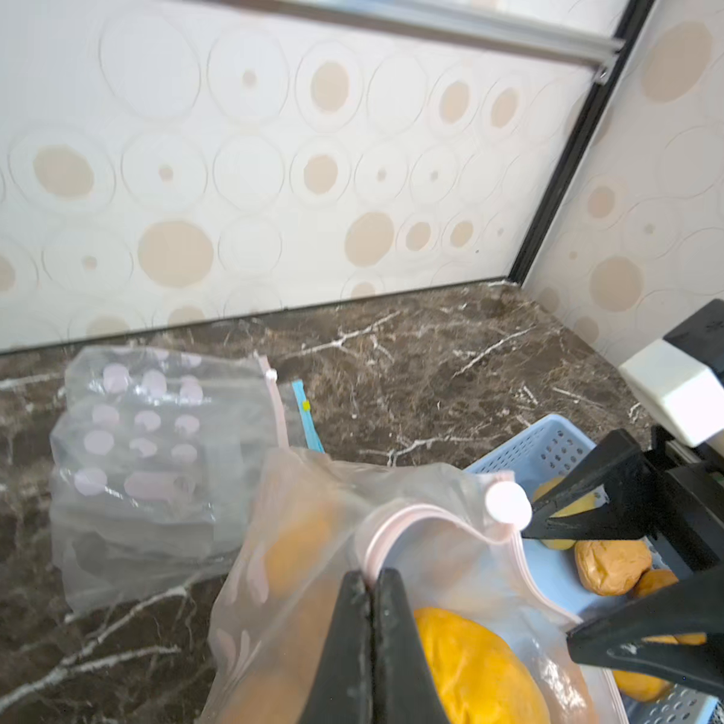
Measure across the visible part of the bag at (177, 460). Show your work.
Real span ≈ 25.0 cm
Opposite edges: (174, 584), (180, 352)
Apparent span = √((180 - 174)² + (584 - 352)²) = 232 px
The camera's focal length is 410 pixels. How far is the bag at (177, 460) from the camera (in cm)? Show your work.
Distance from the camera = focal length · real span / apparent span = 410 · 25.0 / 232 = 44.2 cm
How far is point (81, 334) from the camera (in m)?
0.613
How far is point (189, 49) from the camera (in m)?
0.470
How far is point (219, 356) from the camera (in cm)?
61.1
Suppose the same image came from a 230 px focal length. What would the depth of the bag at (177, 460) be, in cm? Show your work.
Distance from the camera = focal length · real span / apparent span = 230 · 25.0 / 232 = 24.8 cm
